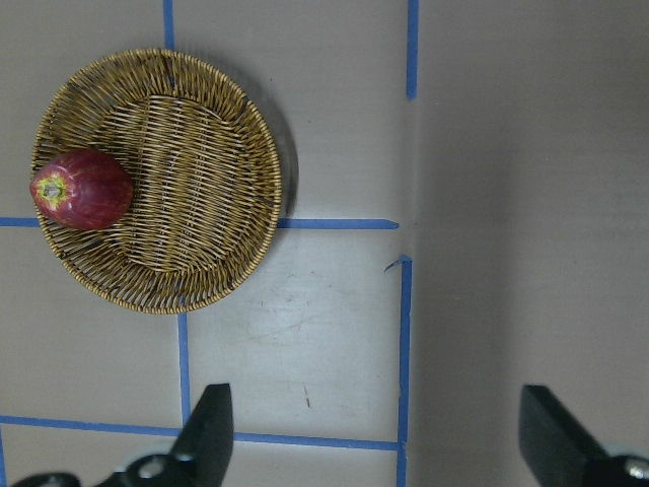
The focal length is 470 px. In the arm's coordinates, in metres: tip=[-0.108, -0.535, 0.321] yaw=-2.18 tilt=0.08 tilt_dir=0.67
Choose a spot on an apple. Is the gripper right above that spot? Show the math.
Apple: at (82, 190)
Going straight down, the gripper lands at: (375, 222)
Gap right in the picture ≈ -0.257 m
Gap up in the picture ≈ 0.040 m
Picture right, in the arm's axes = (cos(yaw), sin(yaw)) = (cos(-2.18), sin(-2.18)) = (-0.572, -0.820)
Picture up, in the arm's axes = (-sin(yaw), cos(yaw)) = (0.820, -0.572)
Move = gap right * picture right + gap up * picture up = -0.257 * (-0.572, -0.820) + 0.040 * (0.820, -0.572) = (0.180, 0.188) m
New position = tip + move = (-0.108, -0.535) + (0.180, 0.188) = (0.072, -0.347) m
Length of the move = sqrt(0.180^2 + 0.188^2) = 0.260 m
Lined up (within 0.02 m)? 0.260 >= 0.02, so no
